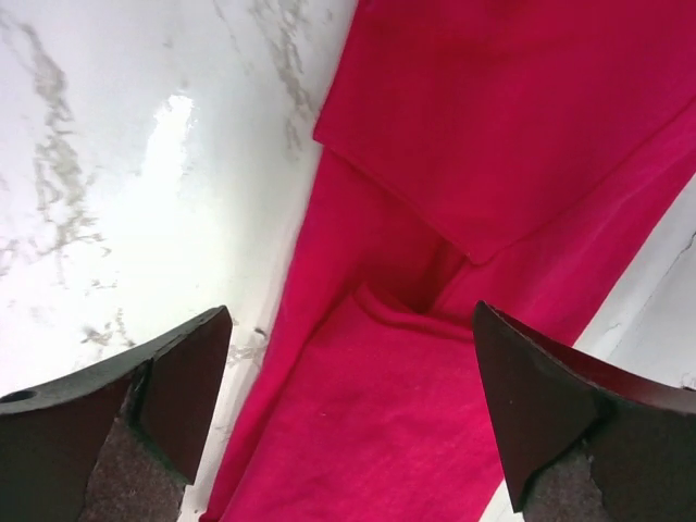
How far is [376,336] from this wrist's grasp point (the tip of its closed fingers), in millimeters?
53

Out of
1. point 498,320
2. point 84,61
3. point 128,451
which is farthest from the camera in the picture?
point 84,61

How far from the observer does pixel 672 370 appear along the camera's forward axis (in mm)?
289

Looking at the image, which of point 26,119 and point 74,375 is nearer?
point 74,375

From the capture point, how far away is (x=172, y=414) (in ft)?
0.335

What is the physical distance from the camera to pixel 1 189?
178mm

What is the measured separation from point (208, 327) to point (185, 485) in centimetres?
4.2

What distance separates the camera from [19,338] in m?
0.204

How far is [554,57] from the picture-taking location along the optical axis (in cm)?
16.4

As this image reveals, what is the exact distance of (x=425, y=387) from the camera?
21.6 centimetres

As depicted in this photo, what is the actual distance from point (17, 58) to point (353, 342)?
0.177 meters

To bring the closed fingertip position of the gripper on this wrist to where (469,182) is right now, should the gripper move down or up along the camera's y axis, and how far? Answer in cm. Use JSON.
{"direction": "up", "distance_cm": 5.2}

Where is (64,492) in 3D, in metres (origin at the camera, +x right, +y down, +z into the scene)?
(-0.046, 0.037, 0.068)

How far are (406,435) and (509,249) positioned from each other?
0.116 metres

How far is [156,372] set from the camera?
94 mm

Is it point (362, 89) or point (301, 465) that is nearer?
point (362, 89)

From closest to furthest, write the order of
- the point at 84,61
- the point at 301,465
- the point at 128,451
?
1. the point at 128,451
2. the point at 84,61
3. the point at 301,465

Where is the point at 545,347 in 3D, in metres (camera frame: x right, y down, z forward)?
(0.046, 0.020, 0.101)

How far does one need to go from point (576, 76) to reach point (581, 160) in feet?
0.109

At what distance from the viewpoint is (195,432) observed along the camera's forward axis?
116 millimetres

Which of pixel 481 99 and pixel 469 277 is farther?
pixel 469 277

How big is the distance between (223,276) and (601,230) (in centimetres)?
18.5

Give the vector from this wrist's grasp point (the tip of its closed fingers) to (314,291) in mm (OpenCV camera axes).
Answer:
(-17, -5, 55)

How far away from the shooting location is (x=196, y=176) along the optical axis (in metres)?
0.189

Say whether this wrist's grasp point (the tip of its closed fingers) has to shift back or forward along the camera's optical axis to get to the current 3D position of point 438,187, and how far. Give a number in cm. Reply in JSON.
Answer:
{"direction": "forward", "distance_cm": 3.0}

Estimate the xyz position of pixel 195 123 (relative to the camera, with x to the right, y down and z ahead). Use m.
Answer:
(-0.068, -0.059, 0.180)

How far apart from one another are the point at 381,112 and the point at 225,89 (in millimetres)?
66
